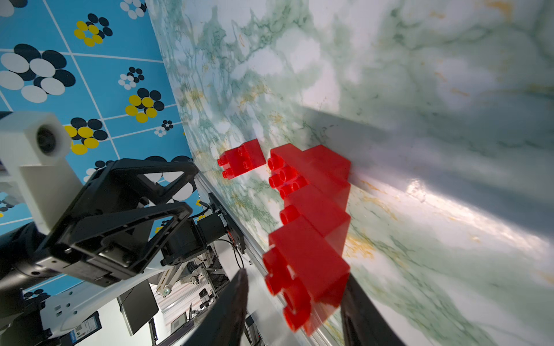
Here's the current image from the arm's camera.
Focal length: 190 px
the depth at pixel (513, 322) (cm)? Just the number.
9.4
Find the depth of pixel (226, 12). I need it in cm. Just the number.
19.0
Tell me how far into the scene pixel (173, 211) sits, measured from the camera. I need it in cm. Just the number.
18.1
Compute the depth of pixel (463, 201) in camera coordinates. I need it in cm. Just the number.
9.3
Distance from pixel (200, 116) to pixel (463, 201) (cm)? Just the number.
39.3
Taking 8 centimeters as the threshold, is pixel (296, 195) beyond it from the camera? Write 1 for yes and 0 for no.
1
